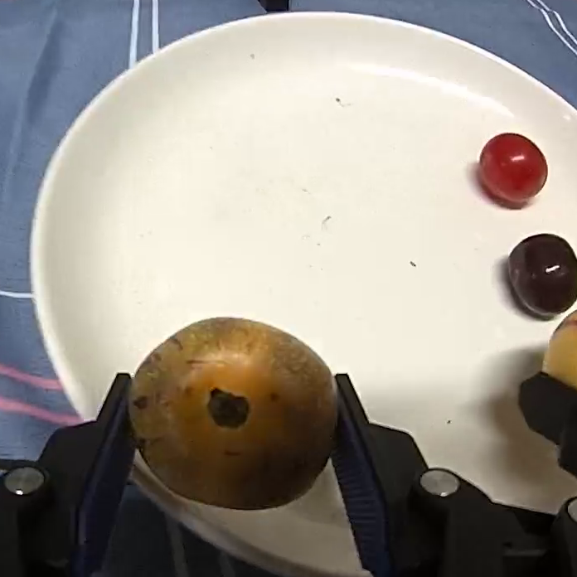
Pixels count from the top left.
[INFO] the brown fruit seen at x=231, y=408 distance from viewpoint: 10 cm
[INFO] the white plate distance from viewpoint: 21 cm
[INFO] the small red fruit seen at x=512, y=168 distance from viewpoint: 19 cm
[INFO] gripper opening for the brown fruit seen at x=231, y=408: 4 cm
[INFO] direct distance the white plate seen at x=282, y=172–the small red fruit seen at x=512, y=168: 10 cm
